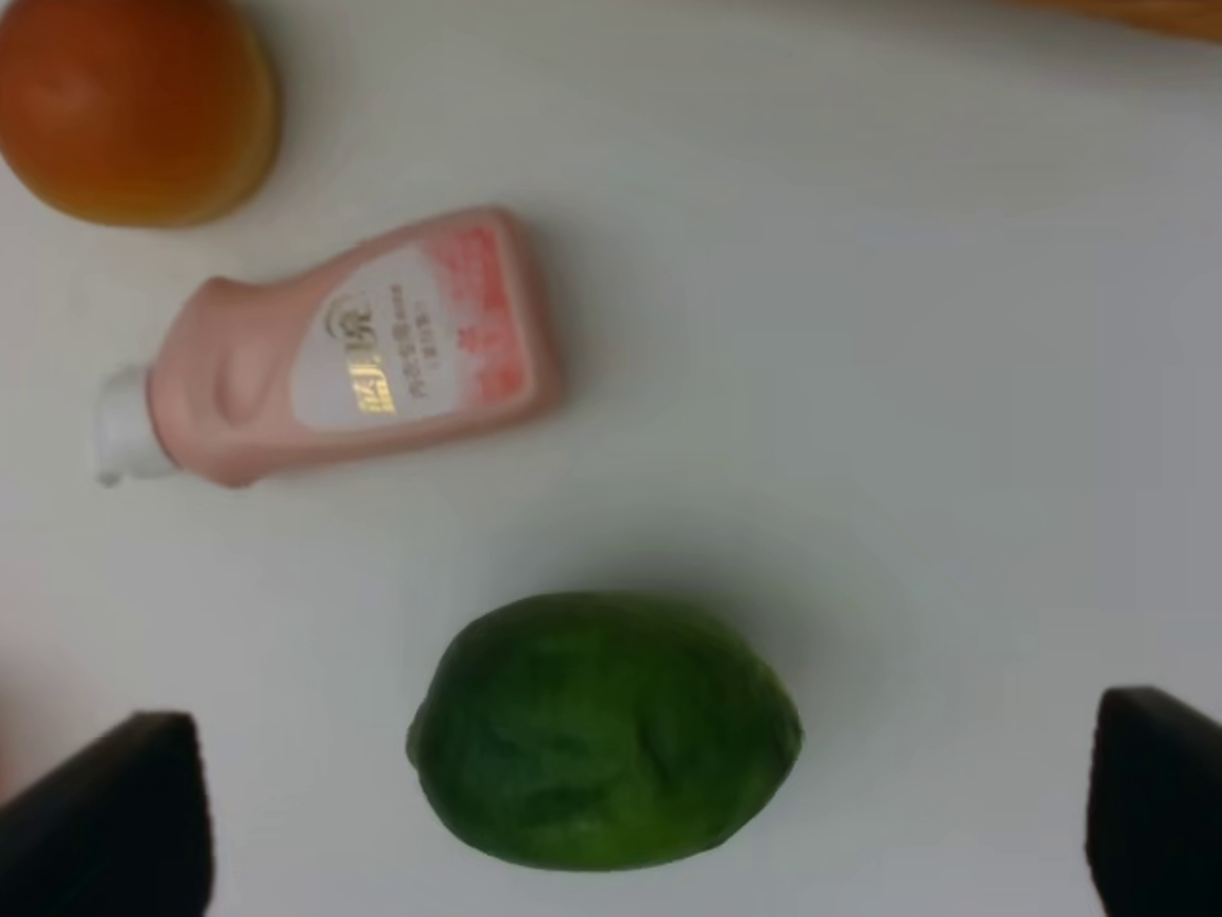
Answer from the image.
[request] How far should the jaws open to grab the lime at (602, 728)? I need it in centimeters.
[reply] ~6.0 cm
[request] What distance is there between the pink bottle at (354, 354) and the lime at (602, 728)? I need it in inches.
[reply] ~4.2 in
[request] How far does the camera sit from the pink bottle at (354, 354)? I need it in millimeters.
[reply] ~278 mm
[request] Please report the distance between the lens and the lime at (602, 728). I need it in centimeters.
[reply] ~24.2 cm
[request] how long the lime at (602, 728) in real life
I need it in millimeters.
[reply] ~88 mm
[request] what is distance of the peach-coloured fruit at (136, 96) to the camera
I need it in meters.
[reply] ~0.268 m
